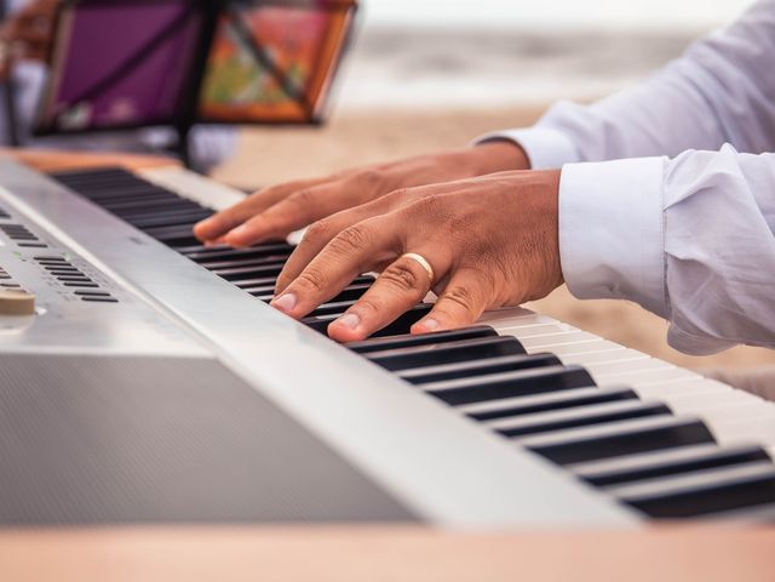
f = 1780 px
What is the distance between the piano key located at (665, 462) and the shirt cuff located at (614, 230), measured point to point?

Around 0.27 meters

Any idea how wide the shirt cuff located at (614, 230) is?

Around 0.08 meters

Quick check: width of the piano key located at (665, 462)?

Around 0.01 meters

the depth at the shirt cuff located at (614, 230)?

Around 0.99 meters

